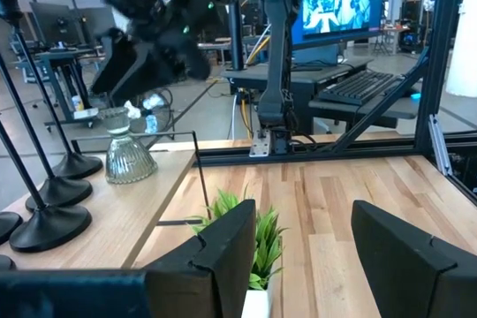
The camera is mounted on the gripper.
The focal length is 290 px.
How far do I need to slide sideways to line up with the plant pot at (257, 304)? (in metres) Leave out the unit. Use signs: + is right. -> -0.035
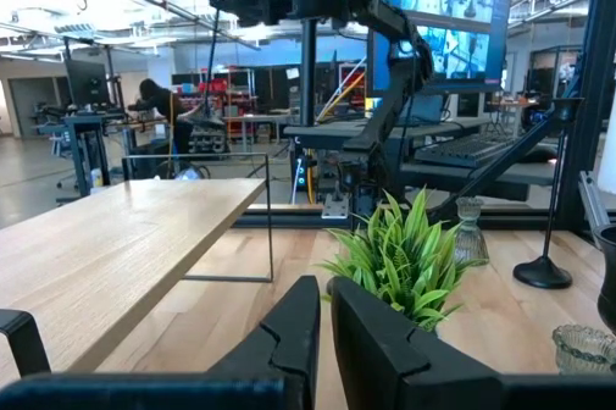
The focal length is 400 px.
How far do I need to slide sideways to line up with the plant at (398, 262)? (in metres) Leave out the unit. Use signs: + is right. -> 0.069
